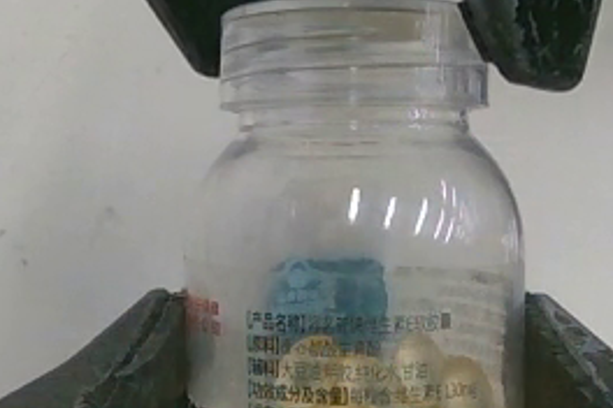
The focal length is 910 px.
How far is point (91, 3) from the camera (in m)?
0.40
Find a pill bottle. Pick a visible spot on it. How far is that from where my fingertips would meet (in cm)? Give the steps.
Where the fingertips would meet: at (361, 316), depth ~ 14.9 cm
Pill bottle: at (351, 249), depth ~ 11.6 cm
Forward = object depth - fingertip depth = 11.6 - 14.9 = -3.3 cm
Right of the fingertips ~ -0.1 cm
Down from the fingertips ~ -1.3 cm
Distance = sqrt(forward**2 + right**2 + down**2) = sqrt((-3.3)**2 + (-0.1)**2 + (-1.3)**2) = 3.5 cm
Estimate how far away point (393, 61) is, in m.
0.12
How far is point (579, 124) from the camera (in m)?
0.36
